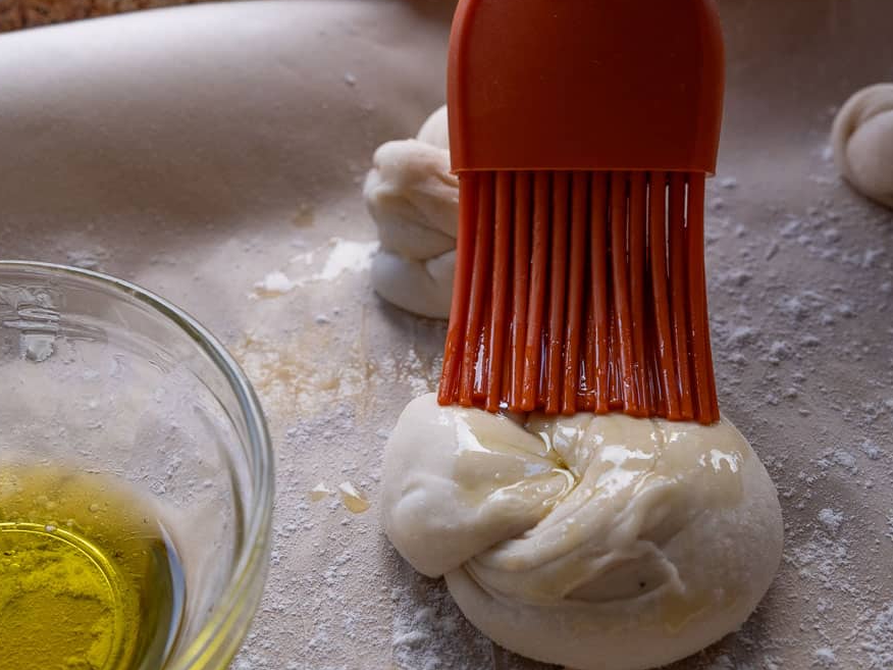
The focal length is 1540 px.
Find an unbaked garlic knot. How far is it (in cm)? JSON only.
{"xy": [414, 219], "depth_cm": 29.3}
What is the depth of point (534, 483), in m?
0.25
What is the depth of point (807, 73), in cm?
34.2
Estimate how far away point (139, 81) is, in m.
0.32
